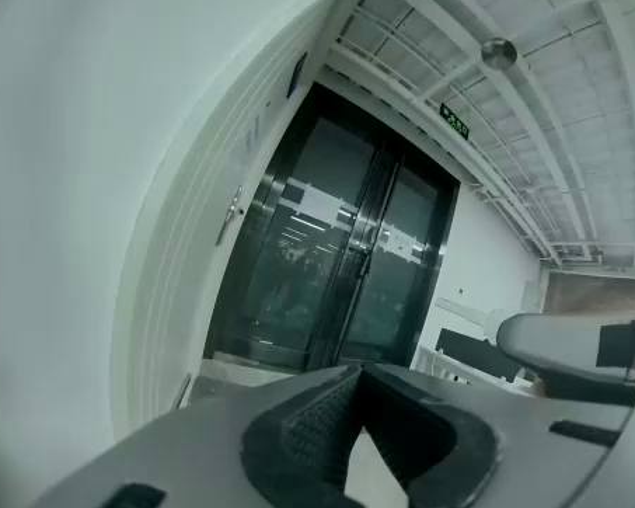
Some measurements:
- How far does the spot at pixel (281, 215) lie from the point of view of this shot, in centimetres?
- 167.3 cm
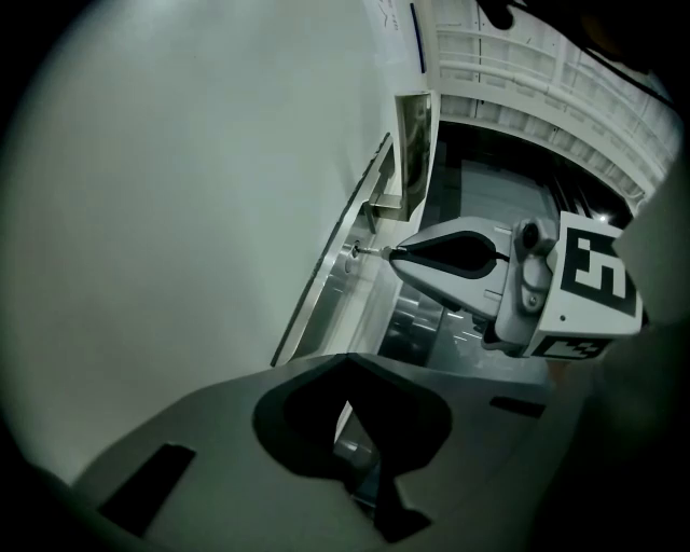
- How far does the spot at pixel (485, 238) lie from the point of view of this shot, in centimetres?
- 11.4 cm
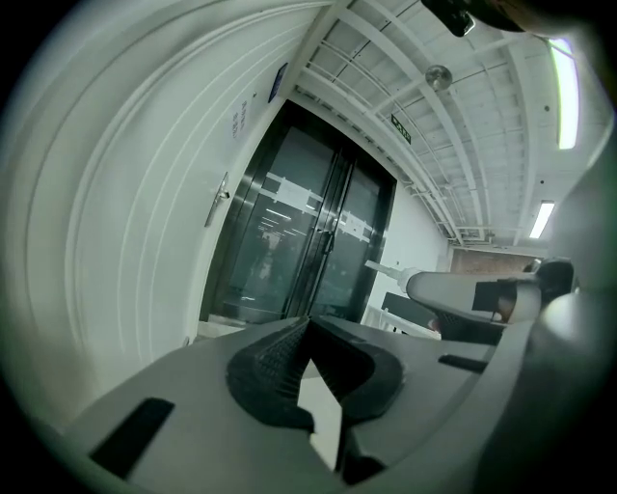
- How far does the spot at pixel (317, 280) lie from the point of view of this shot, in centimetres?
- 156.5 cm
